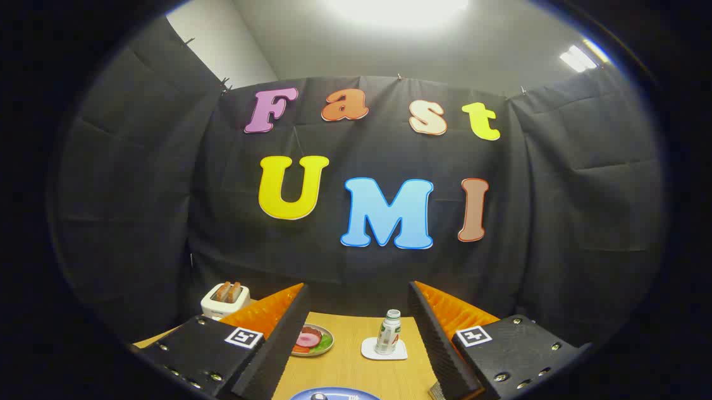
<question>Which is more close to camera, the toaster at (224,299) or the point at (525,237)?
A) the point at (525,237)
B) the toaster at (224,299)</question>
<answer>B</answer>
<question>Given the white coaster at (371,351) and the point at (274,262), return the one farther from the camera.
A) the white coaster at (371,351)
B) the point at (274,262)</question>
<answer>B</answer>
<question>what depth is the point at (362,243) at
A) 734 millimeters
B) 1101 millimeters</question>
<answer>A</answer>
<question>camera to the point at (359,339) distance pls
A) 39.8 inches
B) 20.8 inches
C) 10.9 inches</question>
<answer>B</answer>
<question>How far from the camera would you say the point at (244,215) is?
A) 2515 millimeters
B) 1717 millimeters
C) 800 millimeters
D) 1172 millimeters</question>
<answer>C</answer>
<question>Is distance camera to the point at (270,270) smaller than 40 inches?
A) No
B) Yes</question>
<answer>B</answer>
